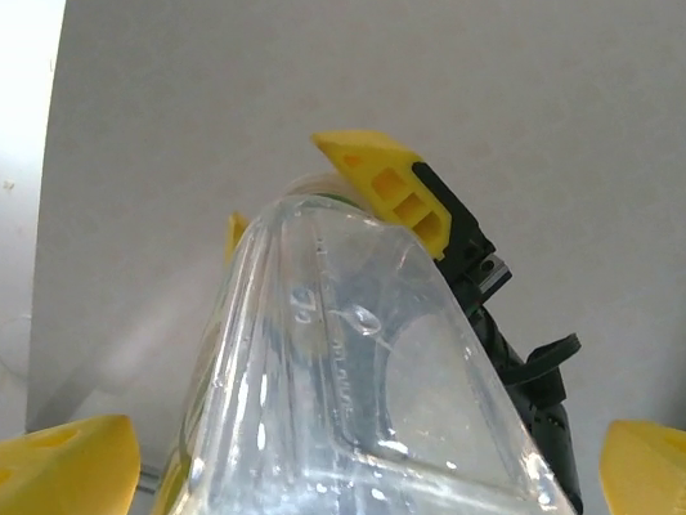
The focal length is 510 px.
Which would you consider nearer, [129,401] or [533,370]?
[533,370]

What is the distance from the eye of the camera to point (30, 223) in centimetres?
171.8

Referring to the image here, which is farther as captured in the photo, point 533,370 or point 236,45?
point 236,45

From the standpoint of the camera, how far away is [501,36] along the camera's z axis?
0.606 meters

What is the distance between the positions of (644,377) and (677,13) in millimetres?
469

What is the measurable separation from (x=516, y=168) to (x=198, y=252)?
17.12 inches

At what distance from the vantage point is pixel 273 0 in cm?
61.6

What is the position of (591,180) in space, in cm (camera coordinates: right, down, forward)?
(31.7, -9.8, 62.9)

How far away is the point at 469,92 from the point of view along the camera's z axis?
2.040ft

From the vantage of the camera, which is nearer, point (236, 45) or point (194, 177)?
point (236, 45)

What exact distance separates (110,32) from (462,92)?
1.470 feet

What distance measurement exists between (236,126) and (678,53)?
0.556m

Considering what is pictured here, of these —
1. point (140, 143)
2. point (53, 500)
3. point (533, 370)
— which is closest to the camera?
point (53, 500)

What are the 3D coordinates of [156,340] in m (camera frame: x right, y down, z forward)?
(-0.265, 0.118, 0.735)

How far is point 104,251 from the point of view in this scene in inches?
27.85

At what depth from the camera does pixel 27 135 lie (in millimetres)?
1659

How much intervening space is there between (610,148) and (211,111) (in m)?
0.509

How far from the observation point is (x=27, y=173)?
168.5cm

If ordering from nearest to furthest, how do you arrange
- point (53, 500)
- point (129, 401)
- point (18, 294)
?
point (53, 500), point (129, 401), point (18, 294)

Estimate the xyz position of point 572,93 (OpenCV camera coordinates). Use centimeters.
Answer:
(28.5, -20.4, 61.1)

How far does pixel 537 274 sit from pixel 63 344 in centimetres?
67.7

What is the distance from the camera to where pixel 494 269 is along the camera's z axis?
21.6 cm

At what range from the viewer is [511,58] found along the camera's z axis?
2.000 feet
